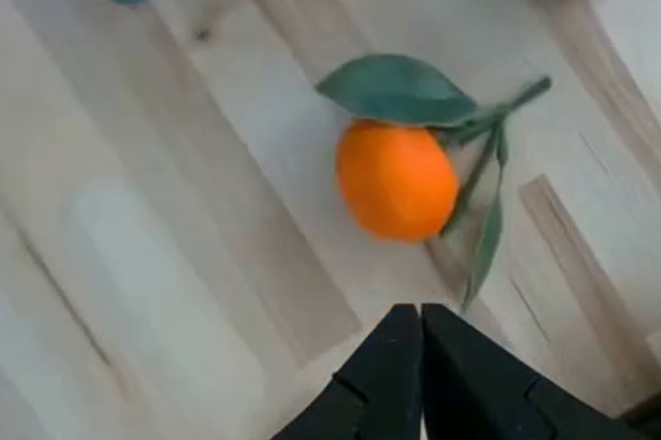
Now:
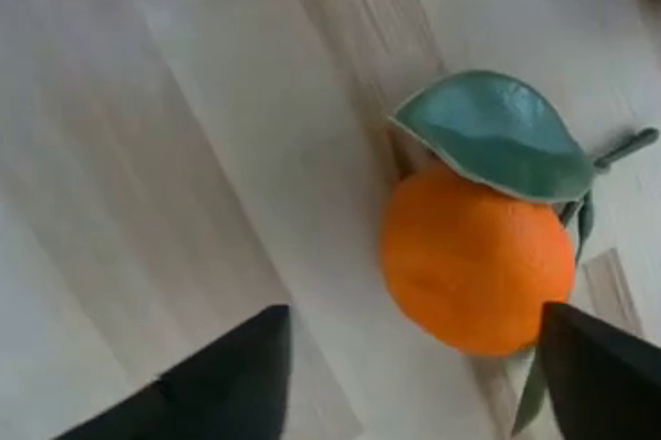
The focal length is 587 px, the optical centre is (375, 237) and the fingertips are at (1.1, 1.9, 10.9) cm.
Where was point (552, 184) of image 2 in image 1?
[431, 116]
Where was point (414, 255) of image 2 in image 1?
[350, 178]
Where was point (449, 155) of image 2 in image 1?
[352, 107]
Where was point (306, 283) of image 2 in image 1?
[311, 222]
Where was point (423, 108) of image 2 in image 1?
[338, 82]
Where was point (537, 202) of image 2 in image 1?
[410, 126]
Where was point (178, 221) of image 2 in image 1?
[227, 187]
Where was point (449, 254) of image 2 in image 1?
[363, 169]
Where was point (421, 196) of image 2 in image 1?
[351, 139]
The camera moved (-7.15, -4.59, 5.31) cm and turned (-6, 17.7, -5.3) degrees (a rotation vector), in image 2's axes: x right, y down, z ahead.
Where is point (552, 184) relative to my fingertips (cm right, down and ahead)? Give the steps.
In image 1: (431, 116)
Lens distortion: small
Without the rotation = (431, 116) rotated by (6, -17.7, 5.3) degrees = (261, 45)
Disparity in x = 261 − 552 = -291 px
Pixels from centre = 261 − 375 = -114 px
Depth = (focal length × move right − pixels from centre × move ahead) ÷ disparity = (587 × (-7.15) − (-114) × 5.31) ÷ (-291) = (-4197.05 − (-605.34)) ÷ (-291) = -3591.71 ÷ (-291) = 12.3 cm
Right of the camera = (x − centre x) × depth ÷ focal length = (552 − 375) × 12.3 ÷ 587 = 3.7 cm
Down from the camera = (y − centre y) × depth ÷ focal length = (184 − 237) × 12.3 ÷ 587 = -1.1 cm
Offset = (right, down, depth) − fingertips = (3.7, -1.1, 12.3) − (1.1, 1.9, 10.9) = (2.6, -3.0, 1.4) cm
Between the fingers? no
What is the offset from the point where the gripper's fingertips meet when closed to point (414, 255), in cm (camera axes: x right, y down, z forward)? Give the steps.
In image 1: (350, 178)
Lens distortion: small
Without the rotation = (350, 178) rotated by (6, -17.7, 5.3) degrees = (167, 98)
Disparity in x = 167 − 414 = -247 px
Pixels from centre = 167 − 375 = -208 px
Depth = (focal length × move right − pixels from centre × move ahead) ÷ disparity = (587 × (-7.15) − (-208) × 5.31) ÷ (-247) = (-4197.05 − (-1104.48)) ÷ (-247) = -3092.57 ÷ (-247) = 12.5 cm
Right of the camera = (x − centre x) × depth ÷ focal length = (414 − 375) × 12.5 ÷ 587 = 0.8 cm
Down from the camera = (y − centre y) × depth ÷ focal length = (255 − 237) × 12.5 ÷ 587 = 0.4 cm
Offset = (right, down, depth) − fingertips = (0.8, 0.4, 12.5) − (1.1, 1.9, 10.9) = (-0.3, -1.5, 1.6) cm
Between the fingers? no
